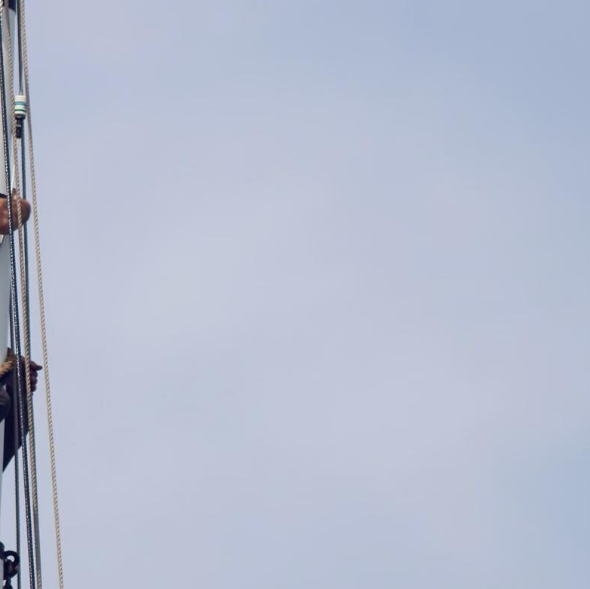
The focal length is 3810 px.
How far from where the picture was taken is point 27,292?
63.9 feet

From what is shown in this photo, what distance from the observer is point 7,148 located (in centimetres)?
1950

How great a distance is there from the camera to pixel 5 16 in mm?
20365

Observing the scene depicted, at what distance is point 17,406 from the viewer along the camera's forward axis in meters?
18.8

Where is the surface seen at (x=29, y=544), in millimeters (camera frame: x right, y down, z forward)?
(-1328, 1251, 18989)

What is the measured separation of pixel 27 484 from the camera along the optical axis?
755 inches

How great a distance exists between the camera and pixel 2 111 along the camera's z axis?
1971cm

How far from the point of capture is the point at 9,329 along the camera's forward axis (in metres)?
19.2

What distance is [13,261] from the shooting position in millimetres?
19395

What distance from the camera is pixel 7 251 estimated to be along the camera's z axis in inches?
760
